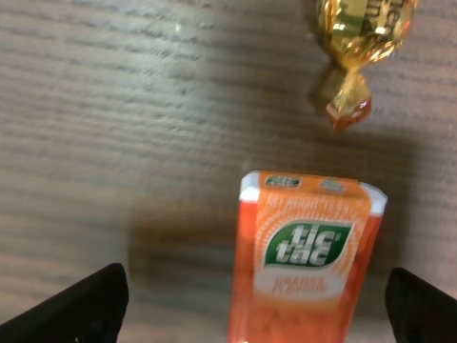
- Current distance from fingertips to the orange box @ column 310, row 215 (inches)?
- 1.3 in.
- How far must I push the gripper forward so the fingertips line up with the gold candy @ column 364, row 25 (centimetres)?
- 0.8 cm.
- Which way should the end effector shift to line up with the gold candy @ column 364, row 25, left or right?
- Right.
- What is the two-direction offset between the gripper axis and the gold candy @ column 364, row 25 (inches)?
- Right by 1.0 in; up by 2.9 in.
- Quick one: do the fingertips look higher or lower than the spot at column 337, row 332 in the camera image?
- Higher.
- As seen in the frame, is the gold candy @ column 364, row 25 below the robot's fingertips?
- No.
